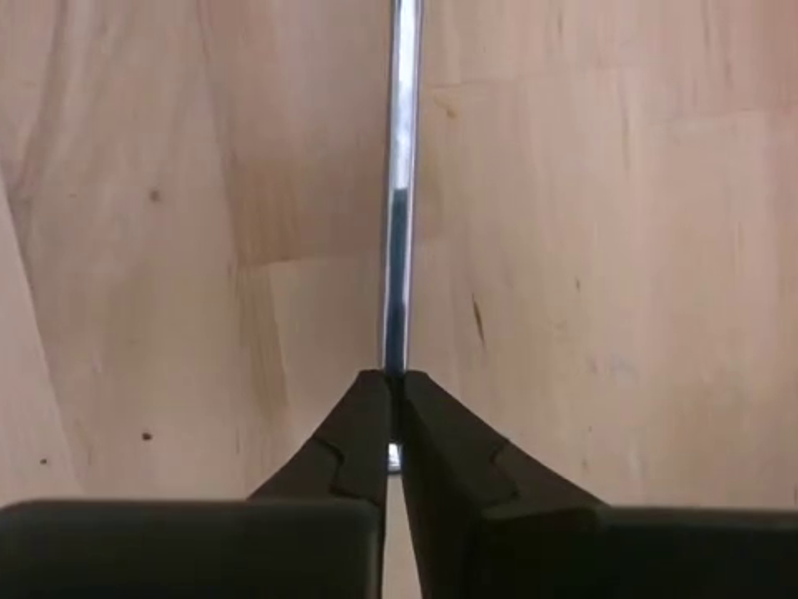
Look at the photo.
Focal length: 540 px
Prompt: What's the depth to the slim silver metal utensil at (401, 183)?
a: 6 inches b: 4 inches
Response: b

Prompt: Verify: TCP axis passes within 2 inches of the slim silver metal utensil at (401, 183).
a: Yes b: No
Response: a

